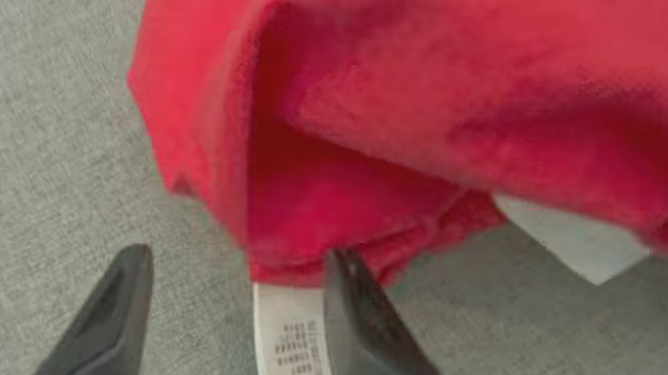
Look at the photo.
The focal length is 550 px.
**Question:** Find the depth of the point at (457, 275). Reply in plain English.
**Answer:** The distance from the camera to the point at (457, 275) is 6.0 inches.

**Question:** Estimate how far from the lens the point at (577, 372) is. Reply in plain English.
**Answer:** Along the camera's viewing axis, the point at (577, 372) is 5.8 inches out.

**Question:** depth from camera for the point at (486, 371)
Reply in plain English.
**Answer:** The distance between the camera and the point at (486, 371) comes out to 5.7 inches.

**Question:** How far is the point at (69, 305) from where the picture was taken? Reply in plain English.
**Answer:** In this image, the depth of the point at (69, 305) is roughly 5.5 inches.

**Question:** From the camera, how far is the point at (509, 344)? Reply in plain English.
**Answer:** The camera sees the point at (509, 344) at a depth of 5.8 inches.

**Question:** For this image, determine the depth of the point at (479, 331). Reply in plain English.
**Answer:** The camera sees the point at (479, 331) at a depth of 5.8 inches.

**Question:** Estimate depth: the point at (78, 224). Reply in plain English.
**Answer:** The range from the camera to the point at (78, 224) is 5.9 inches.

